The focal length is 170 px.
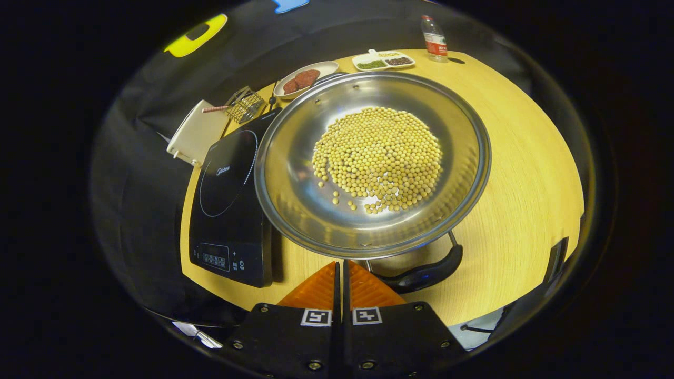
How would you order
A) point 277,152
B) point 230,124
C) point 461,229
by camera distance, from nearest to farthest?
point 461,229
point 277,152
point 230,124

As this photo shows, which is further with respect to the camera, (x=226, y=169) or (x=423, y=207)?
(x=226, y=169)

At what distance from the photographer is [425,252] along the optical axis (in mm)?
168

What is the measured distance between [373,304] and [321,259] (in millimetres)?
142

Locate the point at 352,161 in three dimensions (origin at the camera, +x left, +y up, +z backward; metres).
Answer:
(-0.018, 0.048, -0.216)

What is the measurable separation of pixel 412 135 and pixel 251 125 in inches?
12.49

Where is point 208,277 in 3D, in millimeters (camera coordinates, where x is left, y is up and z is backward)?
(318, -235, -273)

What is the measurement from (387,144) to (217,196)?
313 millimetres

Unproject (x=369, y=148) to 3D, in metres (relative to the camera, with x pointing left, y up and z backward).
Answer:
(-0.042, 0.067, -0.214)

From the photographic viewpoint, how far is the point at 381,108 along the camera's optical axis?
0.225 metres

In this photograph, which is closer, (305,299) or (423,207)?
(305,299)

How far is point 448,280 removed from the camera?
0.144 meters

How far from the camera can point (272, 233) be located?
0.805 ft

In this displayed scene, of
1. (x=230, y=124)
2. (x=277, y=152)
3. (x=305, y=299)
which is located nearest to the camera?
(x=305, y=299)

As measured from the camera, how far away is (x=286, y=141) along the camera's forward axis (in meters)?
0.233

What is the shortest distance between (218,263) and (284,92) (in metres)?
0.525

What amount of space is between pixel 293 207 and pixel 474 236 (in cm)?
22.8

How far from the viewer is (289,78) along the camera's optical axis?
0.420 meters

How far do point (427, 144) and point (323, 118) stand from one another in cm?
16.7

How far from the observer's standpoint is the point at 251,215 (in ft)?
0.714

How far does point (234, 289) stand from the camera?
237 millimetres

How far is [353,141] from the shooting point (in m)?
0.226
